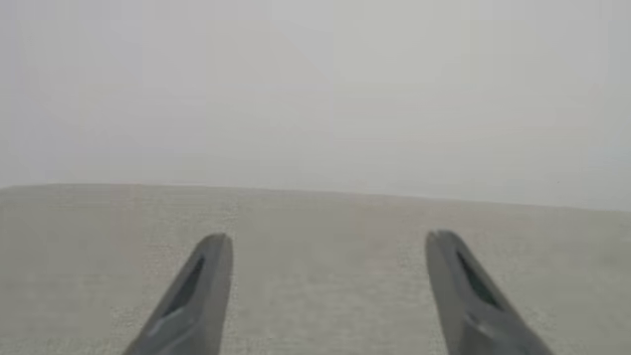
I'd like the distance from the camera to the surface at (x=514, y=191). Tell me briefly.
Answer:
The surface at (x=514, y=191) appears at a camera distance of 63.7 centimeters.
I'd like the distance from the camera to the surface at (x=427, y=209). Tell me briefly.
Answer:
The surface at (x=427, y=209) appears at a camera distance of 41.1 centimeters.
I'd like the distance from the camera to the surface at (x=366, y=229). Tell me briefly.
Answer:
The surface at (x=366, y=229) appears at a camera distance of 38.2 centimeters.
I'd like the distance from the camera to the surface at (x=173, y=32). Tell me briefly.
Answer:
The surface at (x=173, y=32) appears at a camera distance of 51.3 centimeters.
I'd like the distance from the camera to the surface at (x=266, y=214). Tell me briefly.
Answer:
The surface at (x=266, y=214) appears at a camera distance of 39.3 centimeters.
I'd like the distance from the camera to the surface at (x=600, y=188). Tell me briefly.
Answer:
The surface at (x=600, y=188) appears at a camera distance of 64.9 centimeters.
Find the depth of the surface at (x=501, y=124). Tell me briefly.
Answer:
The distance between the lens and the surface at (x=501, y=124) is 59.3 centimeters.
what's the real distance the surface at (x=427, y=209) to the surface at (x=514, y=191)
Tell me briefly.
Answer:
The 3D distance between the surface at (x=427, y=209) and the surface at (x=514, y=191) comes to 28.1 centimeters.
